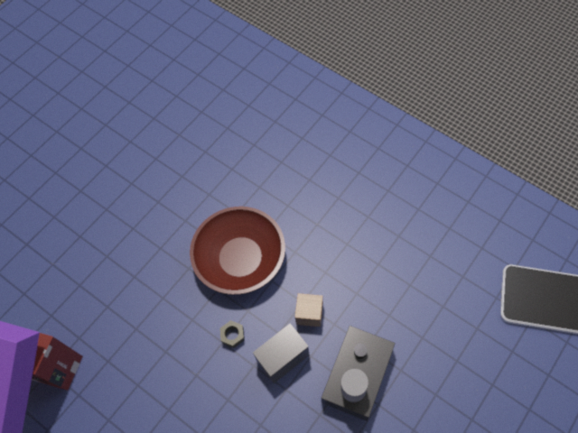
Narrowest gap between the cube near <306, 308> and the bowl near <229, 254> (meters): 0.035
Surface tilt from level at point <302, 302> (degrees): 0
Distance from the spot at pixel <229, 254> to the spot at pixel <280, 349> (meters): 0.149
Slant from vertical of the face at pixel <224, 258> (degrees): 89
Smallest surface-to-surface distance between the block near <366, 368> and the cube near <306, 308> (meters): 0.033
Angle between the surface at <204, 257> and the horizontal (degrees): 41
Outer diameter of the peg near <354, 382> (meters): 0.027
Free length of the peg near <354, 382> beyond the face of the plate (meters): 0.037
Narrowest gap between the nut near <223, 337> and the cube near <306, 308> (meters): 0.061
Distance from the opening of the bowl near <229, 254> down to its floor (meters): 0.025
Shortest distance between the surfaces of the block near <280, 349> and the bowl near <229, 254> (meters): 0.059
